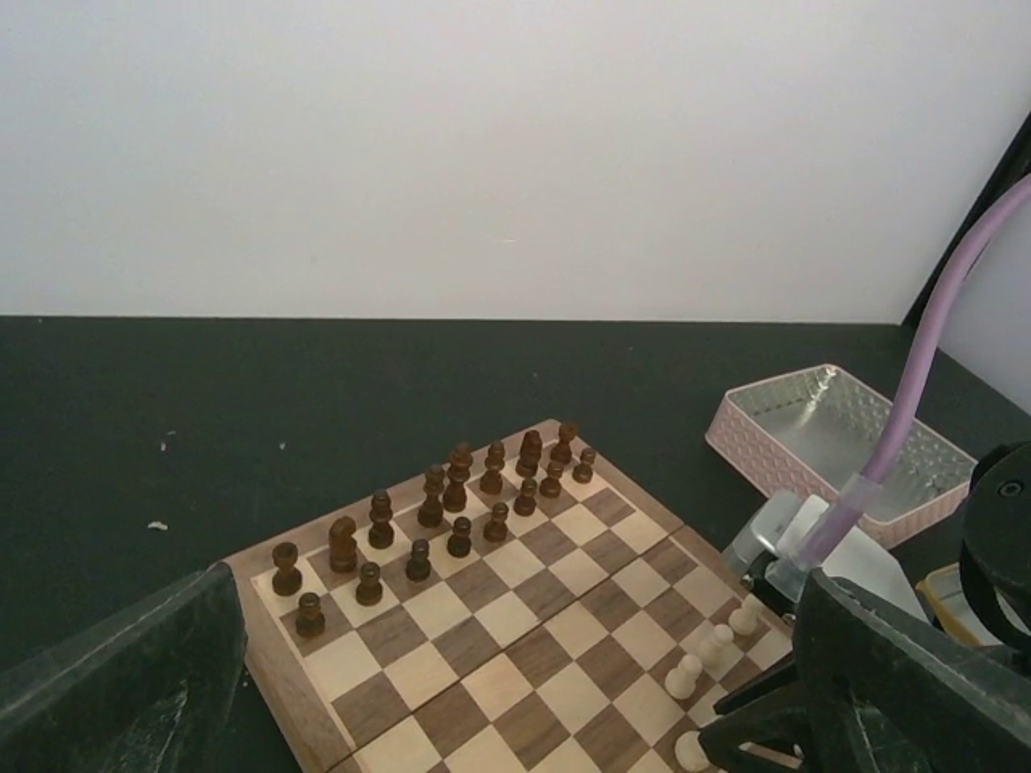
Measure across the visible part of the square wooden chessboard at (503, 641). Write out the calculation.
True size: about 29.3 cm
Endpoints: (285, 734), (715, 551)
Size in pixels = sqrt((715 - 285)^2 + (734 - 551)^2) = 467 px
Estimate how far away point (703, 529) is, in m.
0.497
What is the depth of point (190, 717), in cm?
8.2
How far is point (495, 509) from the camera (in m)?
0.412
